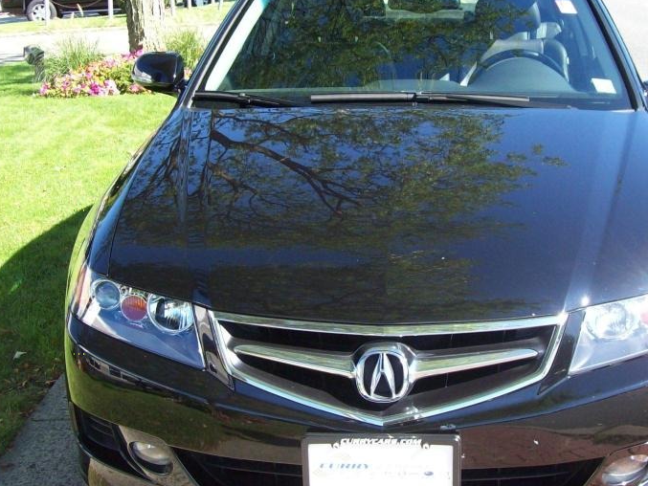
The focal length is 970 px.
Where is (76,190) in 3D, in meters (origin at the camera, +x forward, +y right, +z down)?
(6.94, -1.74, -0.37)

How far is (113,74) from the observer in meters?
11.6

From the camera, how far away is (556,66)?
12.6 ft

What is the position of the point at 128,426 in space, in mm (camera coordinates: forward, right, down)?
(2556, -507, 477)

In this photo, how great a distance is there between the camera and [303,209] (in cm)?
278

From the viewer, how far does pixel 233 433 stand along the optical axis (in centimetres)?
242

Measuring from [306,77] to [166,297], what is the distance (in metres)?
1.58

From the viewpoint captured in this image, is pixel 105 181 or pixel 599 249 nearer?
pixel 599 249

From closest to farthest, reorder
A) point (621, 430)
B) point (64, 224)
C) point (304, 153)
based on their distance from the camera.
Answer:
point (621, 430) → point (304, 153) → point (64, 224)

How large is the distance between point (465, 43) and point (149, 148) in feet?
4.65

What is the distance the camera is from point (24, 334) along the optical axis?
452 cm

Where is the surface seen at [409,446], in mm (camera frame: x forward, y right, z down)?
(2323, 205, 488)

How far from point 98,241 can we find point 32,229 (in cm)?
347

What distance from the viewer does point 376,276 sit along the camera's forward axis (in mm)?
2457

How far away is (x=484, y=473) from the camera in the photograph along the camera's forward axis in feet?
7.92

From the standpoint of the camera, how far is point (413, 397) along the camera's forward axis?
2342 mm

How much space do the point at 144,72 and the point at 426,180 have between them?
5.83 feet

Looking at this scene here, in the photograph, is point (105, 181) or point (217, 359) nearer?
point (217, 359)

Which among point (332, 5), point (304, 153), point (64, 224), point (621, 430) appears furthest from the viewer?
point (64, 224)

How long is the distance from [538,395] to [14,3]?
2849 centimetres

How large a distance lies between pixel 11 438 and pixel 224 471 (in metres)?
1.40

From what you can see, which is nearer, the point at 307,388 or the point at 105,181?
the point at 307,388

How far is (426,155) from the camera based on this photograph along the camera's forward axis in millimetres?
3073
